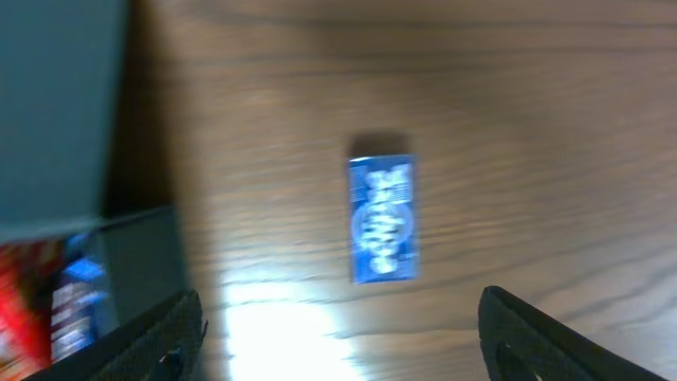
How much further along its pointing direction must the tool tip go to reach the level of the blue packet?

0.109 meters

Left of the end effector or right of it, where's the blue packet?

right

